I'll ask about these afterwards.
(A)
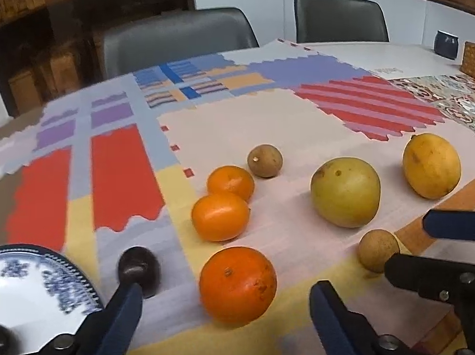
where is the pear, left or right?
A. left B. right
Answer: B. right
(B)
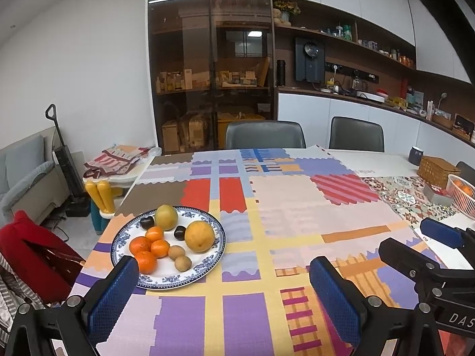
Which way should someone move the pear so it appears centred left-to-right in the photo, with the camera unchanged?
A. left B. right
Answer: B. right
